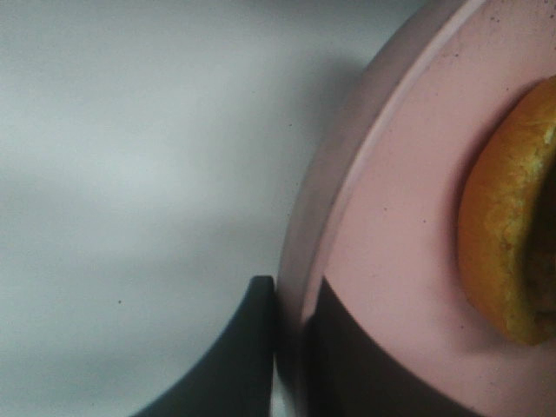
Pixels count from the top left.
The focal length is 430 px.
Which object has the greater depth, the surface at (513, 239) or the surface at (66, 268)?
the surface at (66, 268)
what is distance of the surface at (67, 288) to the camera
about 0.181 meters
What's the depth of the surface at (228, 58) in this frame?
about 0.196 meters
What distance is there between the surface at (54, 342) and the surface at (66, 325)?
about 0.008 meters
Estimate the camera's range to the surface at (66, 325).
about 0.185 meters
